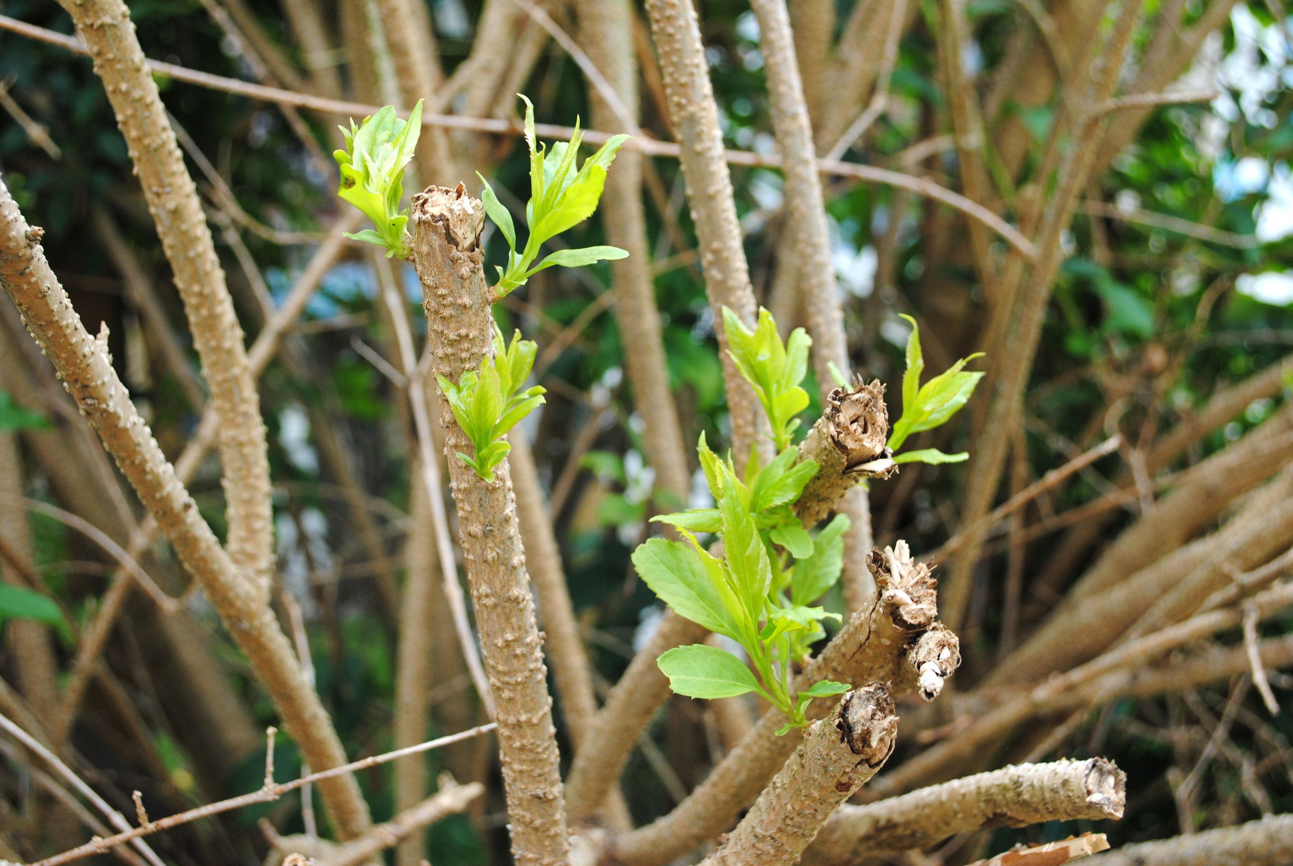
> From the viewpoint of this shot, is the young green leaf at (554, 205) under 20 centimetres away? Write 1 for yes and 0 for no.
0
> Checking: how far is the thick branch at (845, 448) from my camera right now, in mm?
~383 millimetres
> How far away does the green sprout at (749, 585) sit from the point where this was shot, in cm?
~38.8 centimetres
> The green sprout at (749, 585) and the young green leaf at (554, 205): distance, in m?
~0.128 metres
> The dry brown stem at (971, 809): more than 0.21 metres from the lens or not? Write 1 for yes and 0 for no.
1
